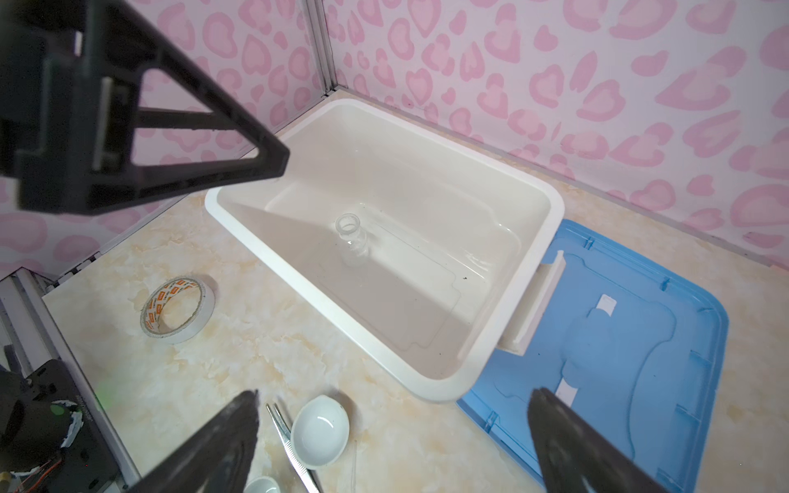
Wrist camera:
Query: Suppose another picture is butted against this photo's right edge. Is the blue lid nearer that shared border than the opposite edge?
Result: Yes.
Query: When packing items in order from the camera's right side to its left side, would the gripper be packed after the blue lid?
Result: Yes.
